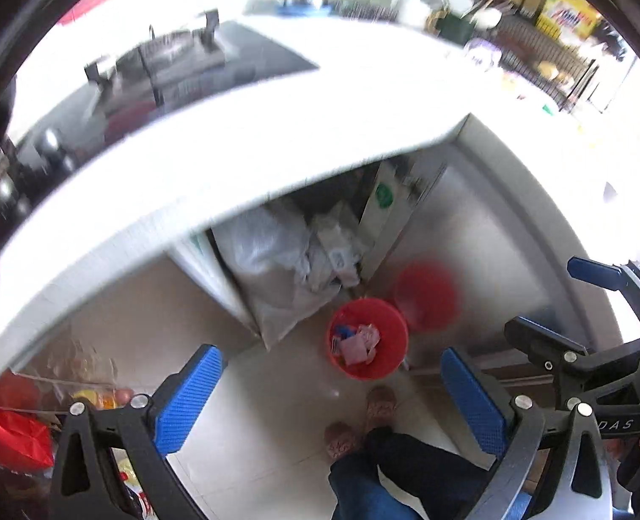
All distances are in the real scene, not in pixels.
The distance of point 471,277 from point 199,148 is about 41.6 cm.
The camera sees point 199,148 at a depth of 15.1 cm.
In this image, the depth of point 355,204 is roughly 64.5 cm.
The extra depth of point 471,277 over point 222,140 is 22.3 cm.
